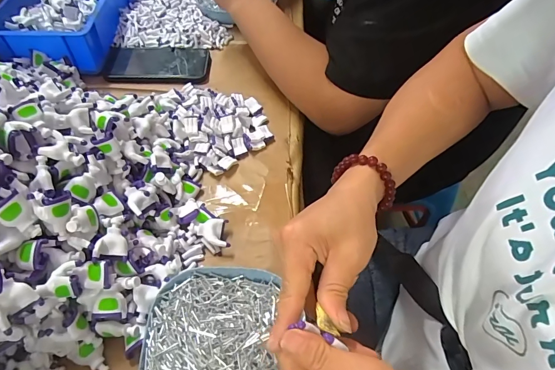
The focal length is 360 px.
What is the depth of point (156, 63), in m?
0.567
